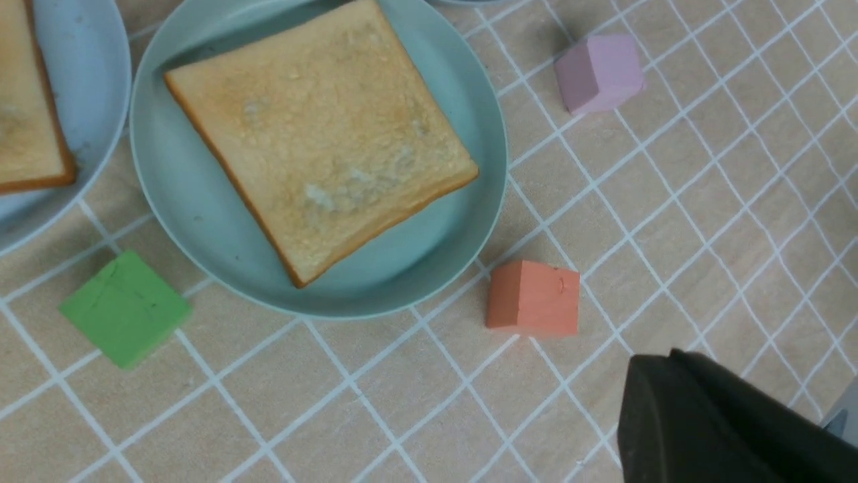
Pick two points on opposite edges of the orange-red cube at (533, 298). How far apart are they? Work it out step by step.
Physical span: about 4.8 cm
Opposite edges: (489, 292), (578, 305)
Apparent span = sqrt((578 - 489)^2 + (305 - 292)^2) = 90 px
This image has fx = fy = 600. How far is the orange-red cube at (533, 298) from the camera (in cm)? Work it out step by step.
Distance from the camera = focal length * physical span / apparent span = 600 * 4.8 / 90 = 32.0 cm
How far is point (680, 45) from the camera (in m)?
0.430
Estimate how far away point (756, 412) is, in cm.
9.5
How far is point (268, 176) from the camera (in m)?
0.287
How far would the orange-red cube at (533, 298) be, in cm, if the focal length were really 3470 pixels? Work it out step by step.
Distance from the camera = focal length * physical span / apparent span = 3470 * 4.8 / 90 = 185.1 cm
